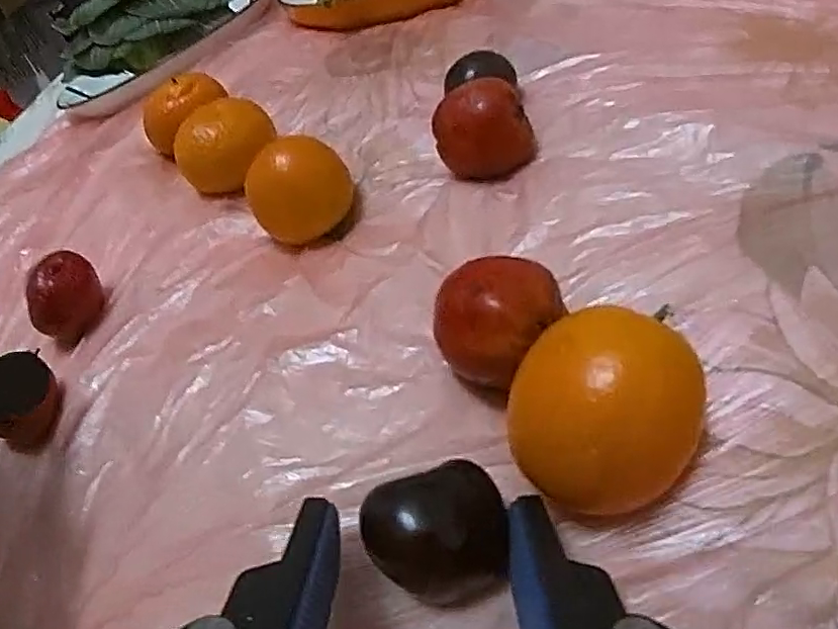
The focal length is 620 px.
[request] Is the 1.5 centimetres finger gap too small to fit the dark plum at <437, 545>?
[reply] Yep
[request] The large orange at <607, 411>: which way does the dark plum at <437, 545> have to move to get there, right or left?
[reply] right
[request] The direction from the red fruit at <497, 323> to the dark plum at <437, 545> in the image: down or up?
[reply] down
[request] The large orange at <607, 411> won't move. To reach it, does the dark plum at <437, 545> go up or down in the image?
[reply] up
